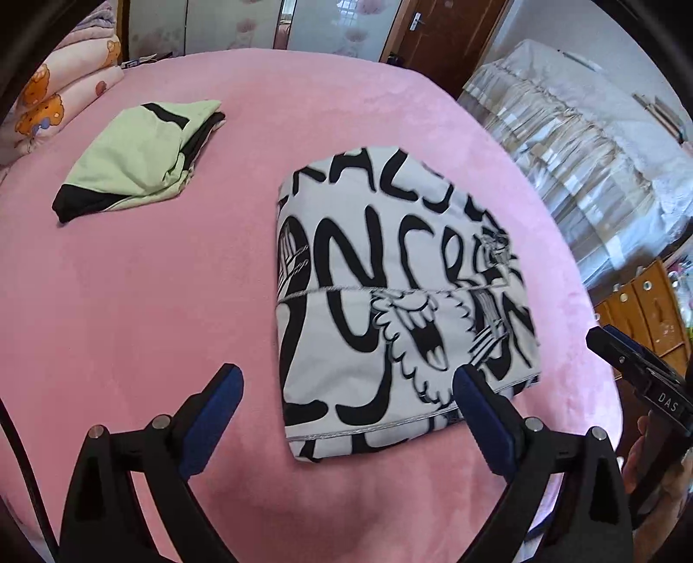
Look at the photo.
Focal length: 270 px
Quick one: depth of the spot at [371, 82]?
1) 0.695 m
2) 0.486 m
1
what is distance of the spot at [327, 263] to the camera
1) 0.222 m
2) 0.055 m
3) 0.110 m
1
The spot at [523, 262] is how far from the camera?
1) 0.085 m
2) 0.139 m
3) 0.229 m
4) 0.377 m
4
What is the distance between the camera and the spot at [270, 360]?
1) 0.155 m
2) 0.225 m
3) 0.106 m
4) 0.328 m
2
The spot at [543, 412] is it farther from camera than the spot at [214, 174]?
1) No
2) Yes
1
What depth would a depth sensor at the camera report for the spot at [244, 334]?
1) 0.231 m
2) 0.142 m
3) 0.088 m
1
